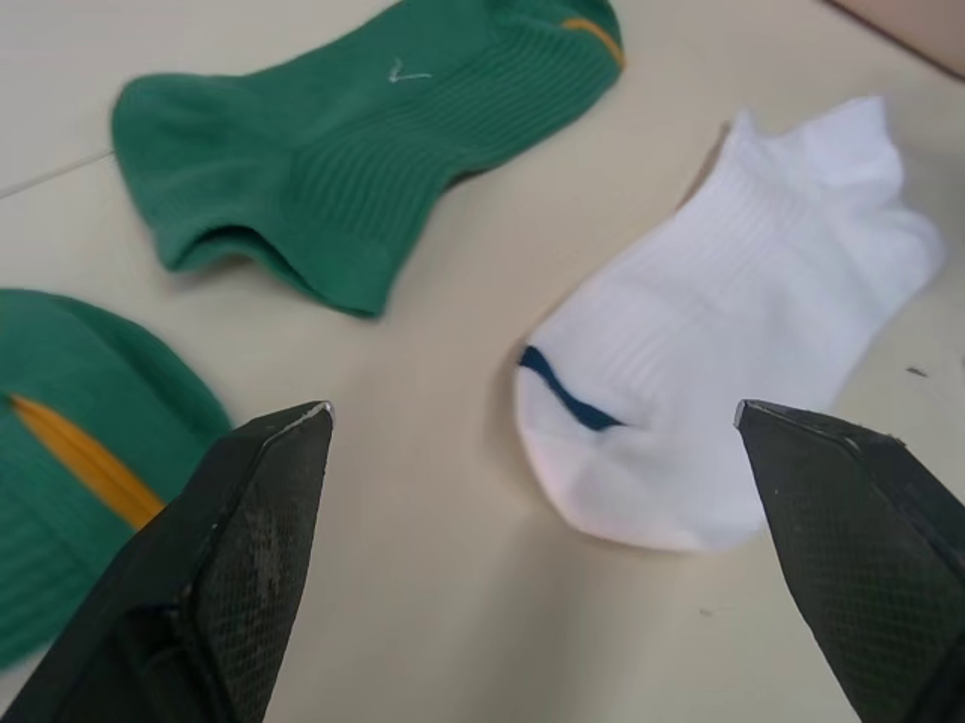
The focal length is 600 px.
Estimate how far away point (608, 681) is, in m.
0.128
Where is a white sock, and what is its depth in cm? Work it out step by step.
Pixel: (759, 294)
Edges: (646, 237), (827, 407)
Apparent size = √((827 - 646)² + (407 - 237)²) = 248 px
True size ≈ 7.8 cm
Distance from the camera = focal length · true size / apparent size = 600 · 7.8 / 248 = 18.9 cm
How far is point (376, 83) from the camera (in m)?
0.202
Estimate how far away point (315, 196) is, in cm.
16.9
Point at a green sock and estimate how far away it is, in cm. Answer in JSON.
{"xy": [309, 166], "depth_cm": 17.4}
